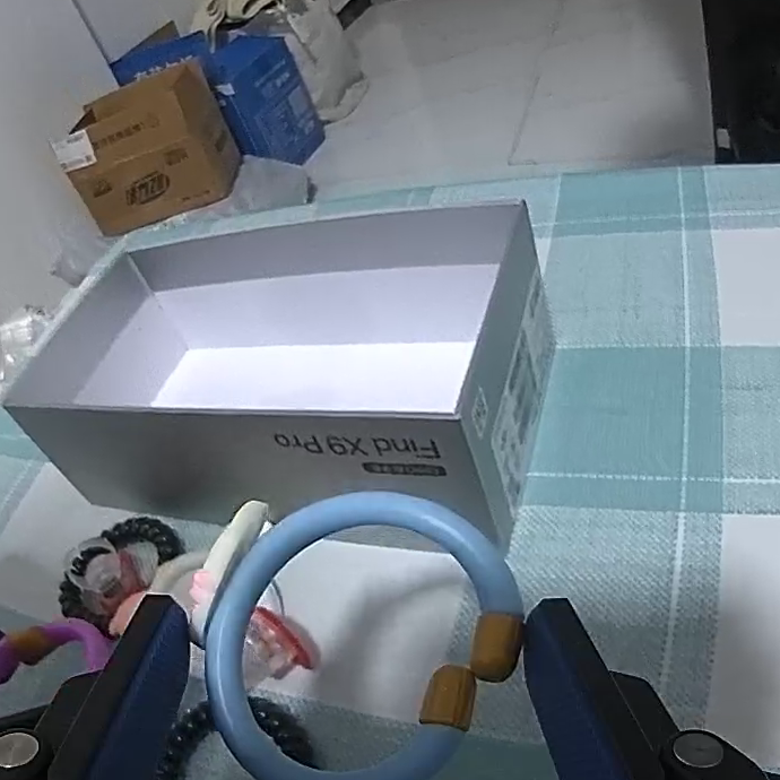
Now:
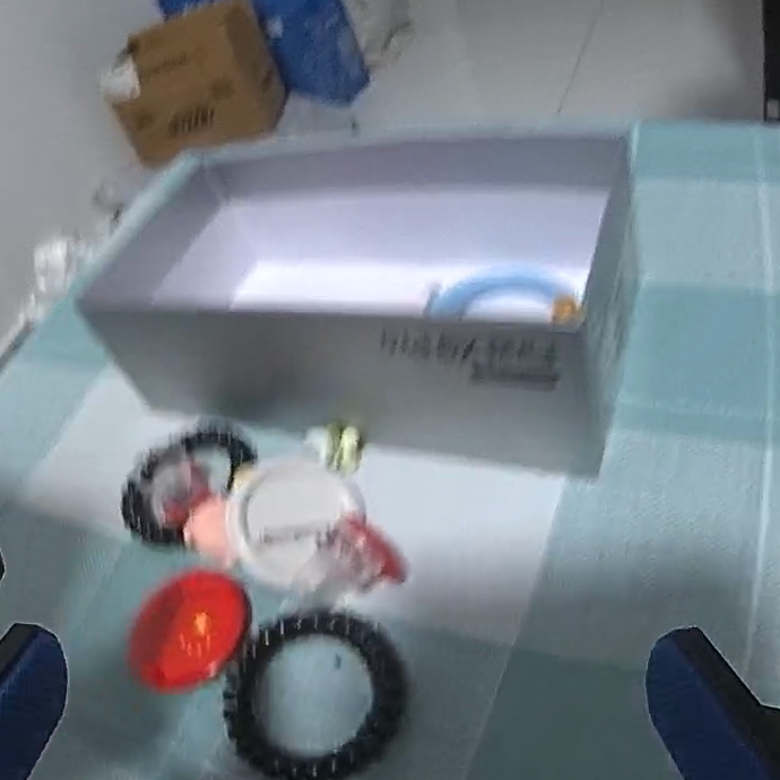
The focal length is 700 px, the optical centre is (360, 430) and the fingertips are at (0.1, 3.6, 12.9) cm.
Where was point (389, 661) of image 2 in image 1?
[302, 745]
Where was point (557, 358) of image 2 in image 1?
[440, 449]
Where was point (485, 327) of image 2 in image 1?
[368, 423]
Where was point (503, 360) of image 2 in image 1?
[390, 452]
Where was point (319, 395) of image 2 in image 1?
[234, 486]
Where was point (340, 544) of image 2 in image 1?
[252, 634]
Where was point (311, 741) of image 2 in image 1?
out of view
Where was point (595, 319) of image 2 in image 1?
[480, 403]
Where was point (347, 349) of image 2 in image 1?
[250, 447]
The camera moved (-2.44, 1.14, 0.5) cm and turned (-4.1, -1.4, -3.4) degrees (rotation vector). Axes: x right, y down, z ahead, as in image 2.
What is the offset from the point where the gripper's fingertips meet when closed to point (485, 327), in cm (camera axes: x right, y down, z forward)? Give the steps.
In image 1: (368, 423)
Lens distortion: small
Without the rotation = (368, 423) rotated by (4.1, 1.4, 3.4) degrees = (387, 374)
Parallax in x = 387 - 485 = -98 px
Pixels from centre = 387 - 360 = 27 px
Depth = (focal length * move right - pixels from centre * move ahead) / parallax = (700 * (-2.44) - 27 * 0.5) / (-98) = (-1708 - 13.5) / (-98) = -1721.5 / (-98) = 17.6 cm
Right of the camera = (x - centre x) * depth / focal length = (485 - 360) * 17.6 / 700 = 3.1 cm
Down from the camera = (y - centre y) * depth / focal length = (327 - 430) * 17.6 / 700 = -2.6 cm
From the fingertips = (right, down, depth) - fingertips = (3.1, -2.6, 17.6) - (0.1, 3.6, 12.9) = (3.0, -6.2, 4.7) cm
Is that point where the fingertips would close? no
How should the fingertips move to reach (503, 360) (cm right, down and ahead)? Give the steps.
In image 1: (390, 452)
Lens distortion: small
Without the rotation = (390, 452) rotated by (4.1, 1.4, 3.4) degrees = (407, 404)
Parallax in x = 407 - 503 = -96 px
Pixels from centre = 407 - 360 = 47 px
Depth = (focal length * move right - pixels from centre * move ahead) / parallax = (700 * (-2.44) - 47 * 0.5) / (-96) = (-1708 - 23.5) / (-96) = -1731.5 / (-96) = 18.0 cm
Right of the camera = (x - centre x) * depth / focal length = (503 - 360) * 18.0 / 700 = 3.7 cm
Down from the camera = (y - centre y) * depth / focal length = (360 - 430) * 18.0 / 700 = -1.8 cm
From the fingertips = (right, down, depth) - fingertips = (3.7, -1.8, 18.0) - (0.1, 3.6, 12.9) = (3.6, -5.4, 5.1) cm
Is that point where the fingertips would close? no
